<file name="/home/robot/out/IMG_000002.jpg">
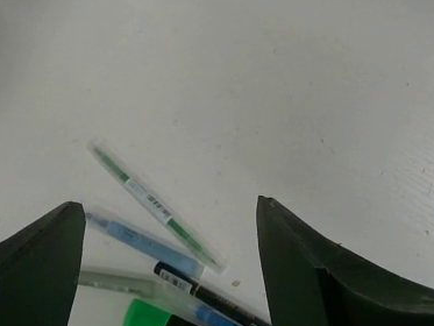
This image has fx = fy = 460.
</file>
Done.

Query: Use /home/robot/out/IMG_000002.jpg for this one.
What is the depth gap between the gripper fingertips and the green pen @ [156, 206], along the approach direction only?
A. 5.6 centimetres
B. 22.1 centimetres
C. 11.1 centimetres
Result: C.
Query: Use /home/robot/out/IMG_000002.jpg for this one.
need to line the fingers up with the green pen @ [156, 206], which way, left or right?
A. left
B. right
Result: A.
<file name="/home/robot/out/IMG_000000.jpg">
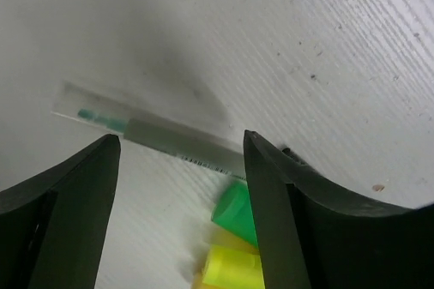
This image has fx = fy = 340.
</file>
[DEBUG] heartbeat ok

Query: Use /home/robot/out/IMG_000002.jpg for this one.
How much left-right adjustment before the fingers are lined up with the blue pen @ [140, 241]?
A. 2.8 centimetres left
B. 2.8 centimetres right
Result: A.
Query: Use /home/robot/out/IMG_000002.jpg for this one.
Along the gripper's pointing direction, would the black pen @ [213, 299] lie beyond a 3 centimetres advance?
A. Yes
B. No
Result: A.
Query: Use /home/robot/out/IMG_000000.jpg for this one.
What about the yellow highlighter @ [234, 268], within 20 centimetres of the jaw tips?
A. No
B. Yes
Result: B.
